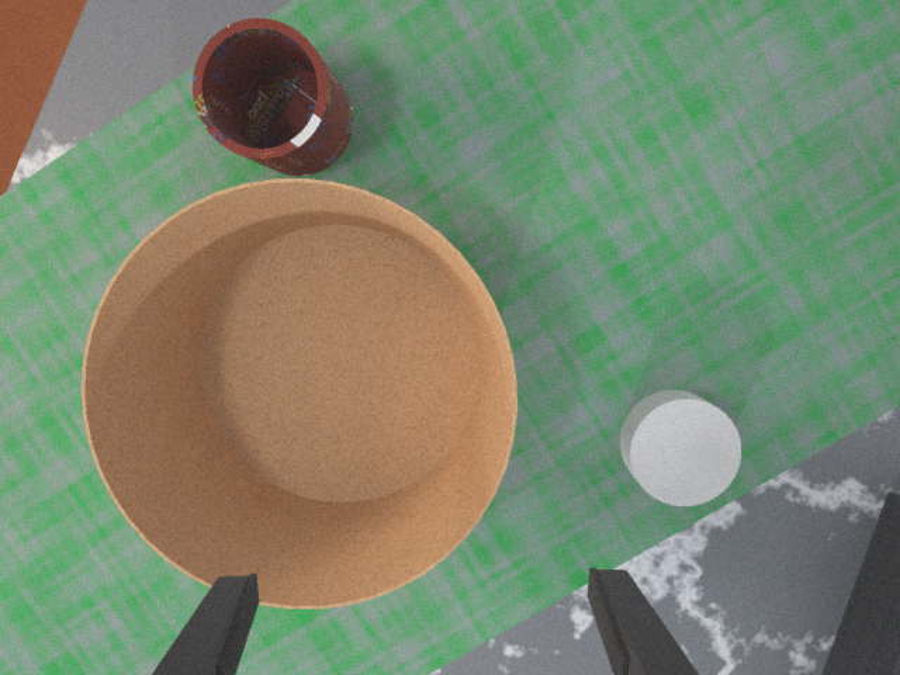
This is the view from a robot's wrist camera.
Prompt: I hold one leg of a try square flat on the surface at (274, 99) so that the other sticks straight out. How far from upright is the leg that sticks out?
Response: 0°.

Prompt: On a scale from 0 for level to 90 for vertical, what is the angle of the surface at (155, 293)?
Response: 82°.

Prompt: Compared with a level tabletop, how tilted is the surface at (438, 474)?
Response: 81°.

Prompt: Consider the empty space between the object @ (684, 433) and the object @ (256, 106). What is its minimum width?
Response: 6 inches.

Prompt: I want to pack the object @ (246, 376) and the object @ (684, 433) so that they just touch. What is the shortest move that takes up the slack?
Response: 2 inches.

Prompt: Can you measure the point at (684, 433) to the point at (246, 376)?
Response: 7 inches.

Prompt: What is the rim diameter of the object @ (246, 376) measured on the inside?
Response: 5 inches.

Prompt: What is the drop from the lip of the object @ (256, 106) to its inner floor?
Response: 2 inches.

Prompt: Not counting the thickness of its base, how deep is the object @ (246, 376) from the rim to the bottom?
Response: 3 inches.

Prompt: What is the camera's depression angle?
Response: 83°.

